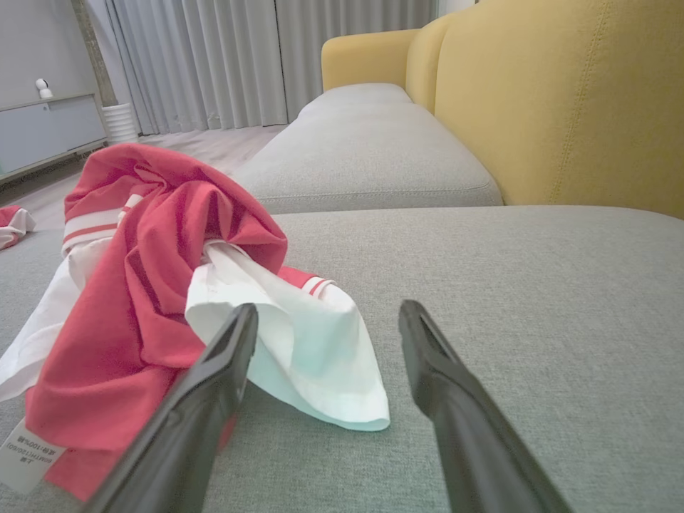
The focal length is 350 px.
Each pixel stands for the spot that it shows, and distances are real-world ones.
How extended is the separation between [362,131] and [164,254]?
33.89 inches

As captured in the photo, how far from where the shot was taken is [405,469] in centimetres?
16.3

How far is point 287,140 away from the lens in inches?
38.91

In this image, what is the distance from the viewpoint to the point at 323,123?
1149mm

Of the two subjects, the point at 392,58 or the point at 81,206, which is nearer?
the point at 81,206

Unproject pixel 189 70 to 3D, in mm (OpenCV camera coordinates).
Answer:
(-1536, -1870, 3567)

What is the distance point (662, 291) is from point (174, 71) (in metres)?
4.268

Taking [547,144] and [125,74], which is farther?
[125,74]

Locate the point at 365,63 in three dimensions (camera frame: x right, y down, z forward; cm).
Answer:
(16.9, -140.4, 267.0)

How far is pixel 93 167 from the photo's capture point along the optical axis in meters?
0.217

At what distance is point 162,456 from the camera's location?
0.057 m

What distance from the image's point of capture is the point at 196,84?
11.918ft

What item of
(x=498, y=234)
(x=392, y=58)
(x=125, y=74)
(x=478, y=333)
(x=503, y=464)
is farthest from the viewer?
(x=125, y=74)

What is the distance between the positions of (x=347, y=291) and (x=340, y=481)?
0.142m

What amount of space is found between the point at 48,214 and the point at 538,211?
2.227 m

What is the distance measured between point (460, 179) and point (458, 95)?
57.9 centimetres

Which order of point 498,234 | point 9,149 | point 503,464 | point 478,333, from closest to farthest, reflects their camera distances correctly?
point 503,464 < point 478,333 < point 498,234 < point 9,149

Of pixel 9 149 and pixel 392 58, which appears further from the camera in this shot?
pixel 392 58

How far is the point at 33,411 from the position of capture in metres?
0.134

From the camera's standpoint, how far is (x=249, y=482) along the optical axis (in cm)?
16.0

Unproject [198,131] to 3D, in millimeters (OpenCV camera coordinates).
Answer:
(-1561, -1356, 3838)

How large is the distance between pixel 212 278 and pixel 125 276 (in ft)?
0.158

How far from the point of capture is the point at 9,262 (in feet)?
1.249
